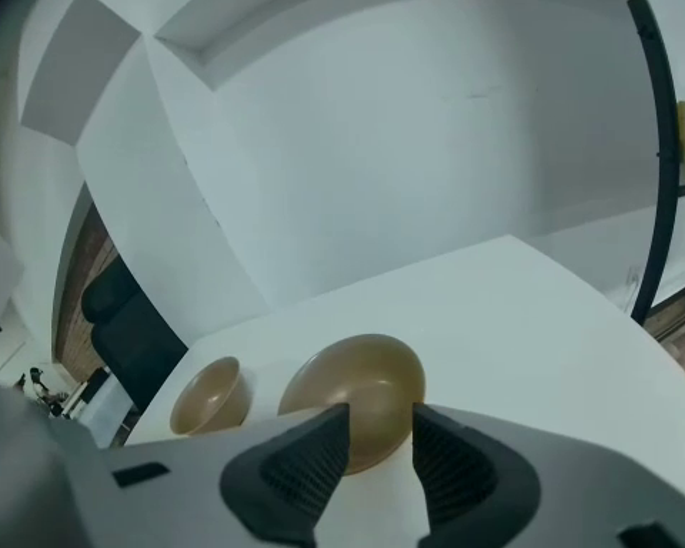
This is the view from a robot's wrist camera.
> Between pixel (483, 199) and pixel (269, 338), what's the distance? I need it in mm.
571 millimeters
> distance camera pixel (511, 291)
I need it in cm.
20.6 centimeters
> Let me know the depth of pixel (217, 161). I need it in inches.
17.3 inches
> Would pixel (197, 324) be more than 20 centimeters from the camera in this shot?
Yep
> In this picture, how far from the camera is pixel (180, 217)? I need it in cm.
41.0 centimeters
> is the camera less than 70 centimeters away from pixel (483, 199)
Yep
